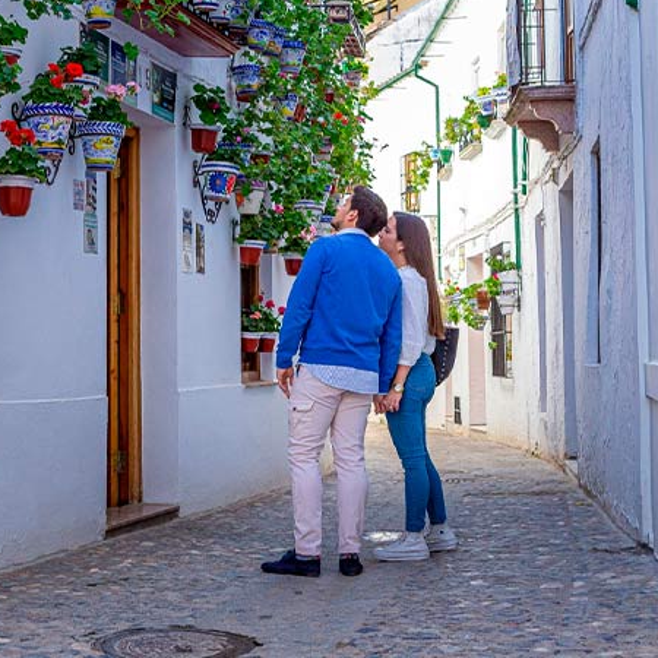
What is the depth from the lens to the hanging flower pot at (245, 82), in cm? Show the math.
Edges: (247, 62), (247, 102)
True size across the line of sight ≈ 30.5 cm
Size in the image = 102 - 62 = 40 px
Focal length ≈ 1490 px
Distance = focal length · true size / size in the image = 1490 · 30.5 / 40 = 1136.1 cm
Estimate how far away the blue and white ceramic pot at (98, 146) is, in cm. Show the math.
Edges: (100, 120), (100, 171)
True size across the line of sight ≈ 28.6 cm
Size in the image = 171 - 120 = 51 px
Distance = focal length · true size / size in the image = 1490 · 28.6 / 51 = 835.6 cm
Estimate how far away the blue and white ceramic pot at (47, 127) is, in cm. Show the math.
Edges: (51, 102), (51, 157)
True size across the line of sight ≈ 27.8 cm
Size in the image = 157 - 102 = 55 px
Distance = focal length · true size / size in the image = 1490 · 27.8 / 55 = 753.1 cm
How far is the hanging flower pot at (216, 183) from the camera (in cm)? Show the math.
Edges: (198, 173), (240, 173)
True size across the line of sight ≈ 30.4 cm
Size in the image = 240 - 198 = 42 px
Distance = focal length · true size / size in the image = 1490 · 30.4 / 42 = 1078.5 cm
